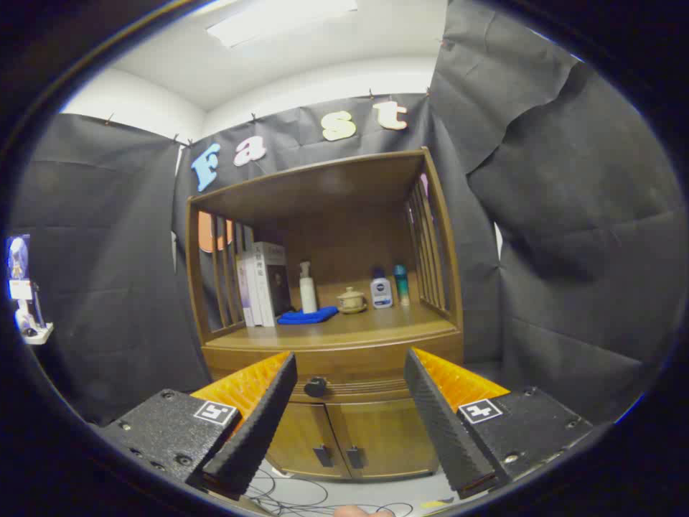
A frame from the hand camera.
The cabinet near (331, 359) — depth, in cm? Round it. 37
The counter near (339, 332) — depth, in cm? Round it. 48
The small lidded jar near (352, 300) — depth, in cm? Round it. 65
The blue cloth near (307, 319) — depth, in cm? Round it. 60
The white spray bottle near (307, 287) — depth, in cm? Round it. 70
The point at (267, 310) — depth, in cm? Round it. 60
